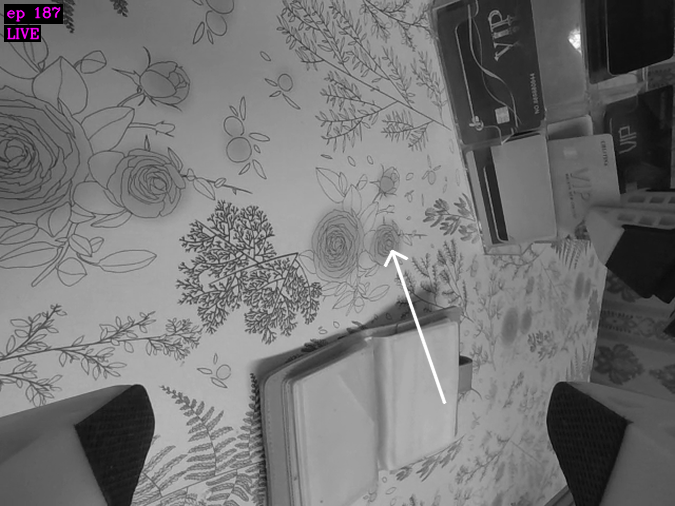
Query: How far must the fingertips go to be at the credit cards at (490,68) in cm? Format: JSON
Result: {"value_cm": 25.9}
